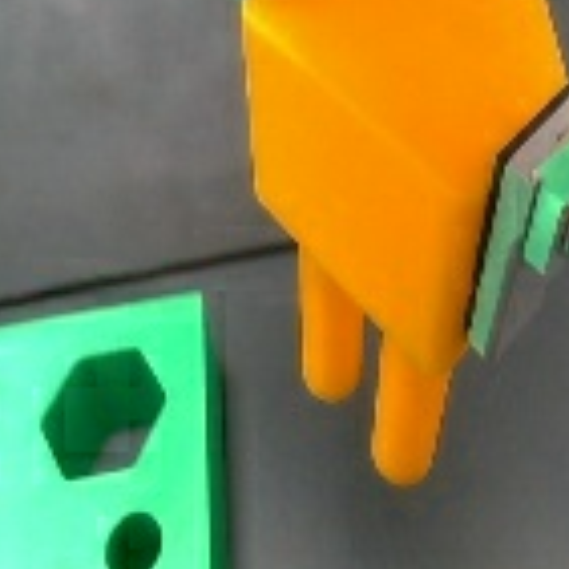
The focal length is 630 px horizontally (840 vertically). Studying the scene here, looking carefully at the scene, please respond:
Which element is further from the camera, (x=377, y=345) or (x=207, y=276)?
(x=207, y=276)

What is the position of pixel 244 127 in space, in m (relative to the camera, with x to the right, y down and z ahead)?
(-0.022, -0.067, 0.370)

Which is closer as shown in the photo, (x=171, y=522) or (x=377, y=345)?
(x=171, y=522)

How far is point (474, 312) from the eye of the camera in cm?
12.4

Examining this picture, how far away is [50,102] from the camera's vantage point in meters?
0.37

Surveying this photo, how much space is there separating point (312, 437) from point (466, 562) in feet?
0.29

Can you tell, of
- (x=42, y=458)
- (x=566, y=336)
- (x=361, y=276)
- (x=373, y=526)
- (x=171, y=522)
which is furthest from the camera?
(x=566, y=336)

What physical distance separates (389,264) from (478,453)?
20.1 cm

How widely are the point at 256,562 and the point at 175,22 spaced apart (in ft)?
0.73

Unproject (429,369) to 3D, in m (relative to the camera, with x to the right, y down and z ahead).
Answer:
(0.032, 0.014, 0.135)

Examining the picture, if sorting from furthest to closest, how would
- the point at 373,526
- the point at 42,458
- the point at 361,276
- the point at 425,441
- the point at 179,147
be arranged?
the point at 179,147, the point at 373,526, the point at 42,458, the point at 425,441, the point at 361,276

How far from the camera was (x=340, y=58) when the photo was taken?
0.13 meters

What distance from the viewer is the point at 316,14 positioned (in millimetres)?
134

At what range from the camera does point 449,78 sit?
12.3 cm

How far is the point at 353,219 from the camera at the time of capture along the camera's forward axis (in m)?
0.13

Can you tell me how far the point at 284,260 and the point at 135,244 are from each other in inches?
3.41

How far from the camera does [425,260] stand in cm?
11.8

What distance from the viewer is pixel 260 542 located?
0.29m

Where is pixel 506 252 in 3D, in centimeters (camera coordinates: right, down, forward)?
(3.9, -0.4, 10.7)

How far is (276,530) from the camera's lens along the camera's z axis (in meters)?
0.29

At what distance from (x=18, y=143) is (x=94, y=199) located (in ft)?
0.15

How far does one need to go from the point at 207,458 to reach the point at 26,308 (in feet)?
0.56

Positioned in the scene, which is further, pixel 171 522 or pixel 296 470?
pixel 296 470
